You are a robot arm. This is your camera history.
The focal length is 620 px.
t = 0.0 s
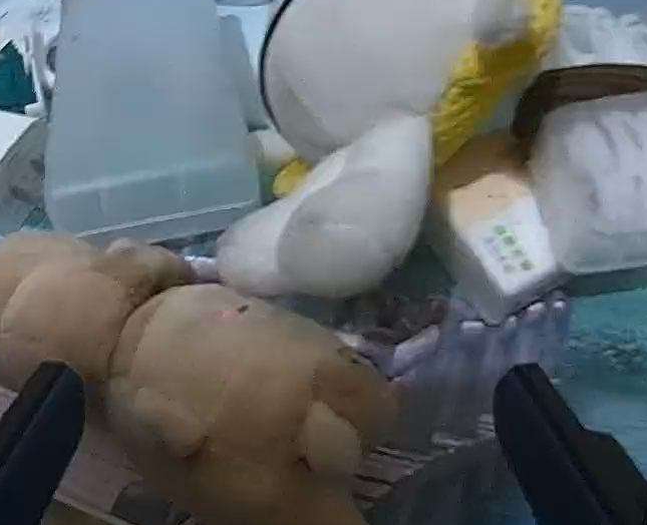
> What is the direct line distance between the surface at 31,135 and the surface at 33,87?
Roughly 5.4 centimetres in a straight line.
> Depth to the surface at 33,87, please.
It's about 22.9 centimetres away.
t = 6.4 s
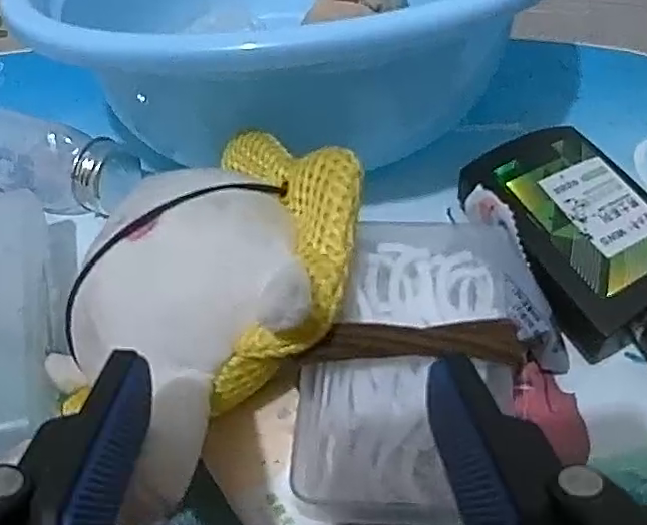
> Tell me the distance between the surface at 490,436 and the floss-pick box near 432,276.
Somewhere around 7.9 centimetres.
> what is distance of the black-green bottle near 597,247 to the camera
I'd estimate 19.5 centimetres.
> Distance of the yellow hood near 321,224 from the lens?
I'd estimate 15.6 centimetres.
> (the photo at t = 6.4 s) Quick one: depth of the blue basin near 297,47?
The depth is 15.9 centimetres.
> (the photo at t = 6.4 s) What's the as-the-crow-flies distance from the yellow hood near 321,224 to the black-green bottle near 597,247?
~10.2 centimetres
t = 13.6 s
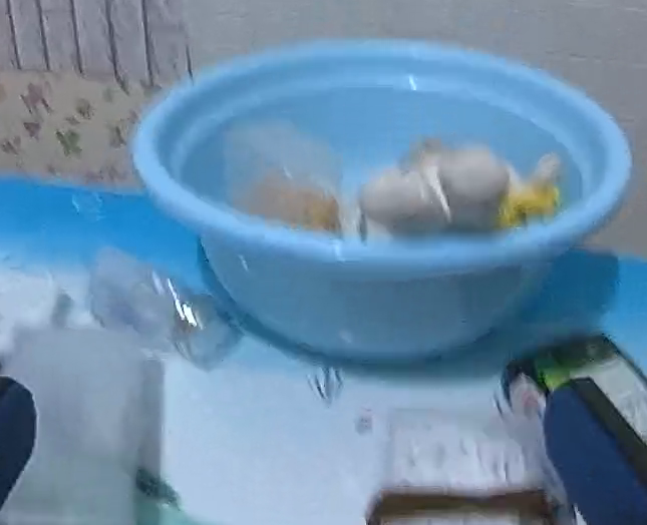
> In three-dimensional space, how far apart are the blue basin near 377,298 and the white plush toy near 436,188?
approx 5.9 centimetres
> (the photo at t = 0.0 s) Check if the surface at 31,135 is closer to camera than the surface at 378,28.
no
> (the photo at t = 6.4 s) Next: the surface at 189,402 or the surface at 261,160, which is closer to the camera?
The surface at 189,402 is the nearer one.
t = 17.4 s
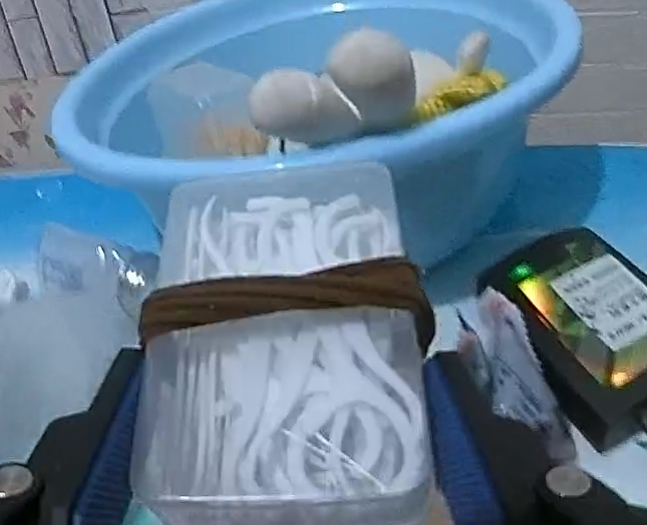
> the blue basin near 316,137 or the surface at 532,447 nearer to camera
The surface at 532,447 is closest.
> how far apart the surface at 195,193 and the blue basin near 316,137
I get 5.5 centimetres.
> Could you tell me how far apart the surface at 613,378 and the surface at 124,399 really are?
Roughly 15.6 centimetres.
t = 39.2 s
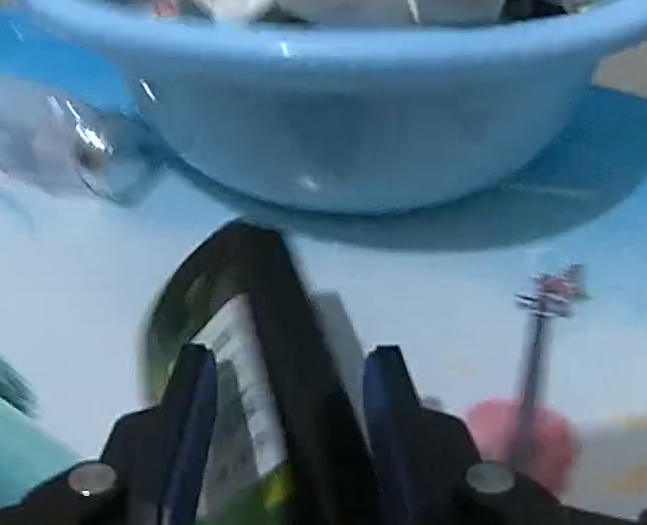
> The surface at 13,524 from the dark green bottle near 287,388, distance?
It's about 6.7 centimetres.
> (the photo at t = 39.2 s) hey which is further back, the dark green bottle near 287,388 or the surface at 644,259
Farther: the surface at 644,259
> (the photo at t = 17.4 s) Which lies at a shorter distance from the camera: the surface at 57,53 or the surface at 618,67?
It looks like the surface at 618,67 is nearer.
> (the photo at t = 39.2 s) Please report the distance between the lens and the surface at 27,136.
The depth is 22.0 centimetres.
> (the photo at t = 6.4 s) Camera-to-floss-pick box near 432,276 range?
About 16.5 centimetres.
